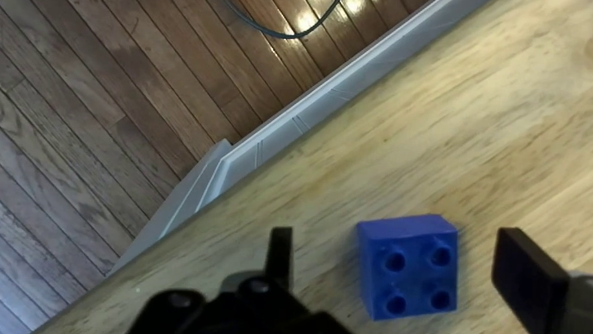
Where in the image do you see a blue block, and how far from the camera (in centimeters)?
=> <408, 274>, 15.7 cm
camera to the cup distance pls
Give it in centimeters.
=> Not in the image.
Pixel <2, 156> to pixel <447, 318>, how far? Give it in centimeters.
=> 112.8
